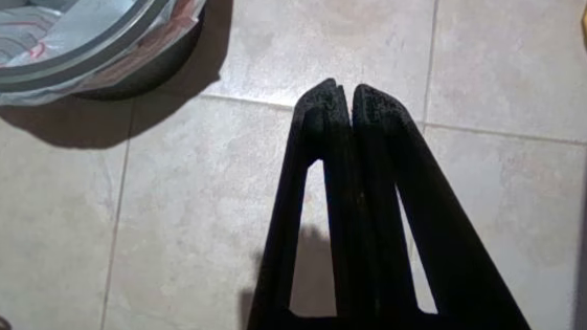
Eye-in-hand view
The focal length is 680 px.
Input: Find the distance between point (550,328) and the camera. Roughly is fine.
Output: Roughly 0.70 m from the viewpoint.
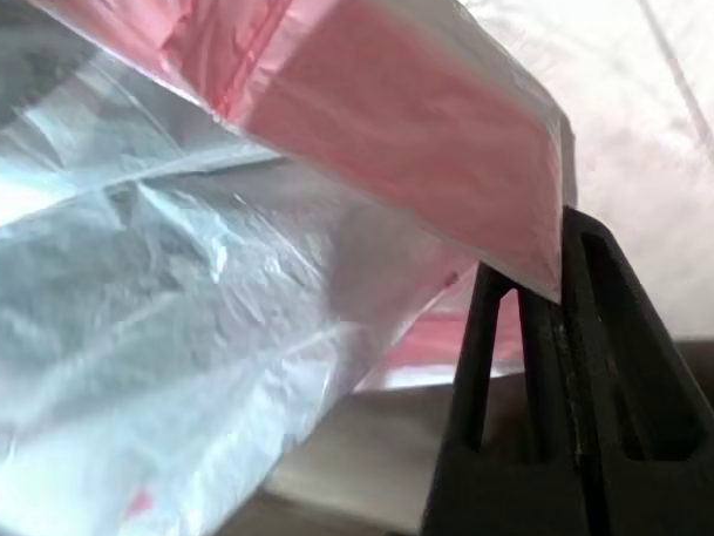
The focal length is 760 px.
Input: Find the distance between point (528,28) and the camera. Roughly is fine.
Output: Roughly 0.37 m from the viewpoint.
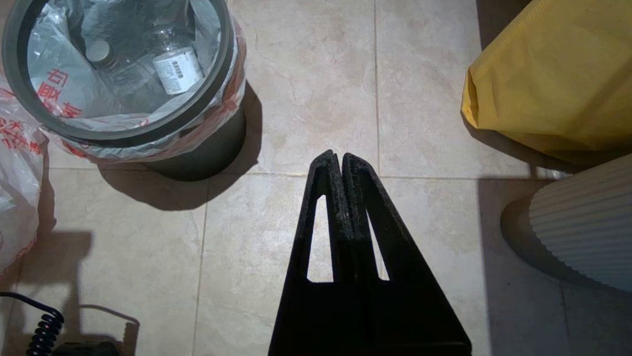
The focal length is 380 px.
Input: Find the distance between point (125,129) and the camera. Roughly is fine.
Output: Roughly 0.42 m from the viewpoint.
